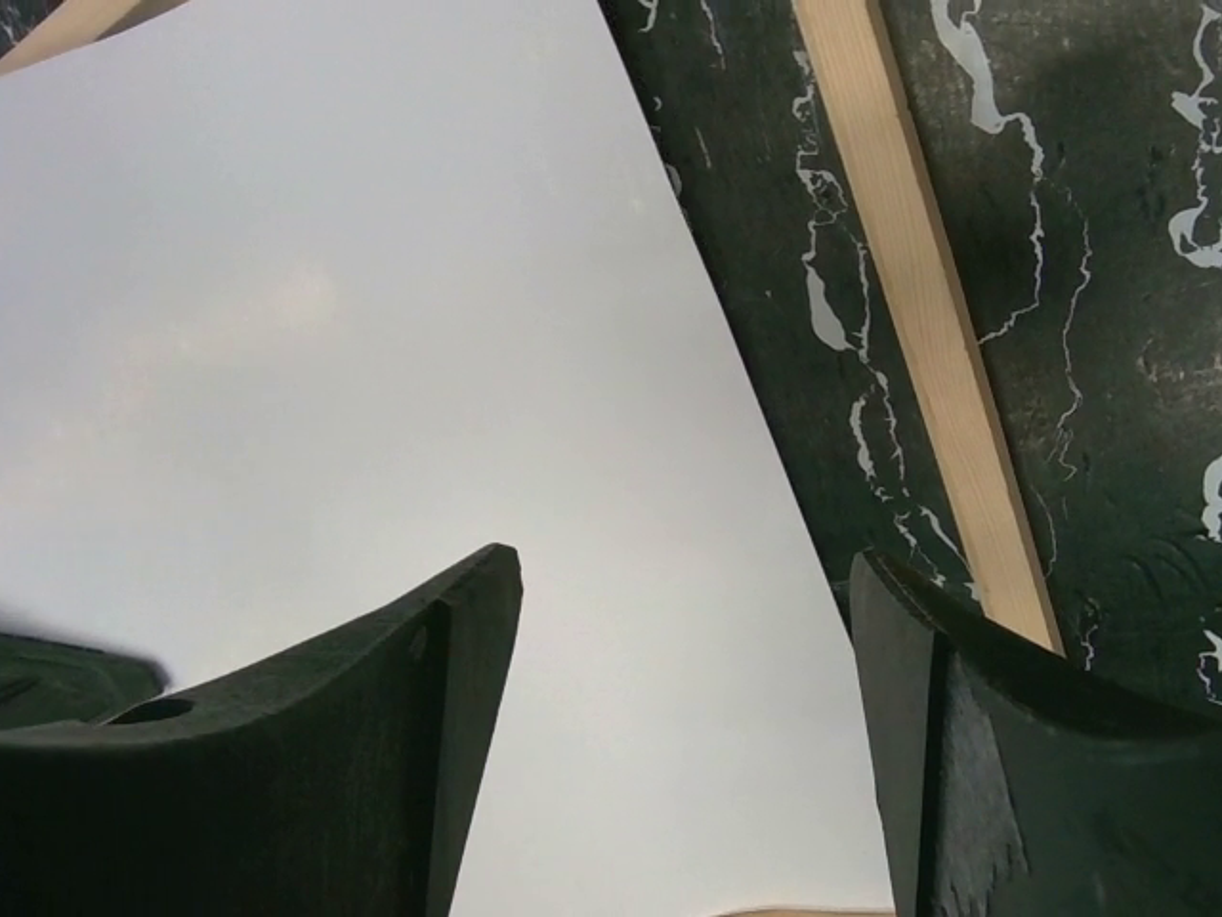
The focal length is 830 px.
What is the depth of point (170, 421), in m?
0.38
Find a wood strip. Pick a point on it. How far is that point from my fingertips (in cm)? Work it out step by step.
Where the fingertips would meet: at (679, 565), depth ≈ 14.9 cm
Wood strip: at (976, 501), depth ≈ 23.7 cm
Ahead = object depth - fingertip depth = 23.7 - 14.9 = 8.8 cm
Right of the fingertips ≈ 8.1 cm
Down from the fingertips ≈ -0.8 cm
Distance = sqrt(ahead^2 + right^2 + down^2) = sqrt(8.8^2 + 8.1^2 + (-0.8)^2) = 12.0 cm
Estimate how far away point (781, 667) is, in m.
0.31
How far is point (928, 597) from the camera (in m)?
0.11
